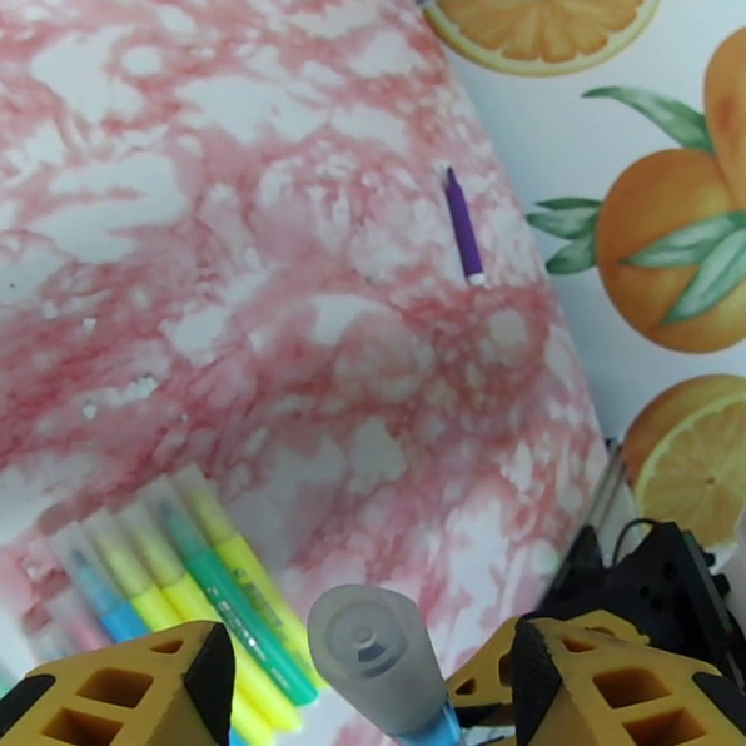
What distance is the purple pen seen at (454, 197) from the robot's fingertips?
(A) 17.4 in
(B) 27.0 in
A

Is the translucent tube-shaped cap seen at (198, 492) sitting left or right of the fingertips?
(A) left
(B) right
A

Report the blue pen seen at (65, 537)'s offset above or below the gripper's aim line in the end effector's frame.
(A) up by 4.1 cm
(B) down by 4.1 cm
B

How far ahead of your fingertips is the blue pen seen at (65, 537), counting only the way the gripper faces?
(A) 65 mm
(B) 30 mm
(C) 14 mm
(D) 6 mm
A

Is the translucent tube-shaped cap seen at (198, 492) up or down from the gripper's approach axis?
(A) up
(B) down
B

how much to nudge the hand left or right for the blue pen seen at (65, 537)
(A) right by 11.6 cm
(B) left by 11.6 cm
B

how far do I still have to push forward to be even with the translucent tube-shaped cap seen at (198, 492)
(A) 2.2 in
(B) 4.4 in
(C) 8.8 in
B

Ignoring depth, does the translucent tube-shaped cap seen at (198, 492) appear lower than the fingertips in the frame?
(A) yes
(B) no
B

